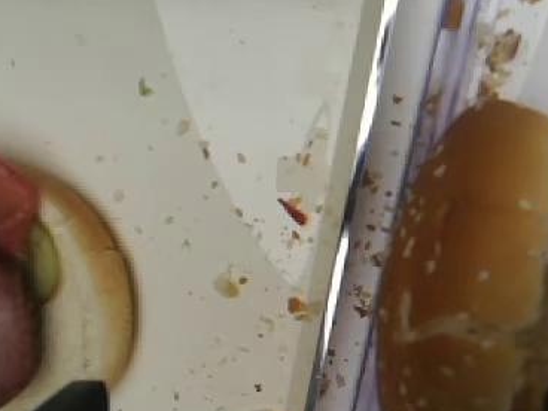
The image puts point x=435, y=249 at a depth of fourteen centimetres.
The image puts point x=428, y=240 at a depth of fifteen centimetres.
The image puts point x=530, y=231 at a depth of fourteen centimetres.
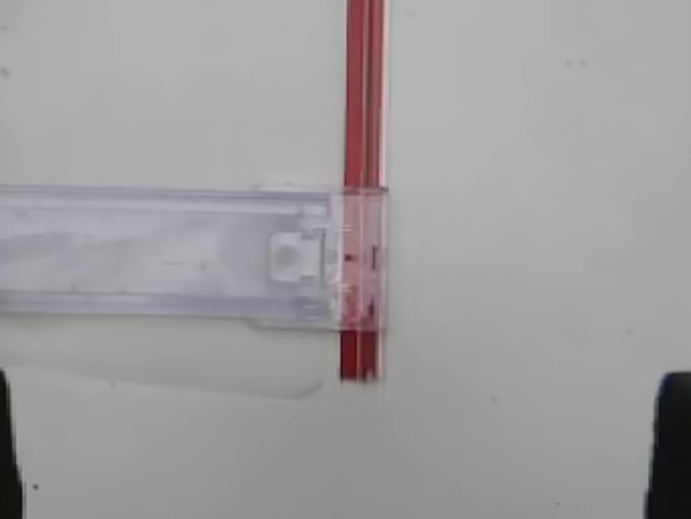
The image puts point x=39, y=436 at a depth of twenty-seven centimetres.
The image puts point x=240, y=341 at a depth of twenty-seven centimetres.
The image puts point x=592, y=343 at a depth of twenty-seven centimetres.
